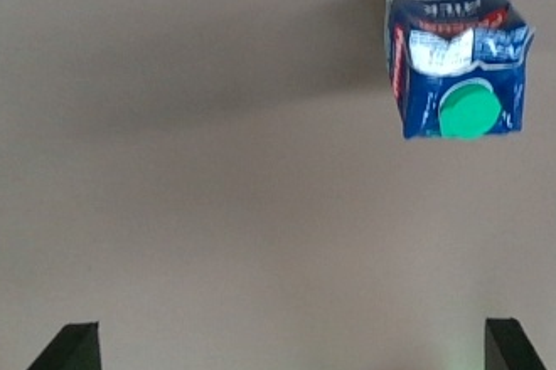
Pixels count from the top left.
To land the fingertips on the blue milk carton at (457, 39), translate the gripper 3.0 in to the right, 2.6 in up and 7.3 in forward.
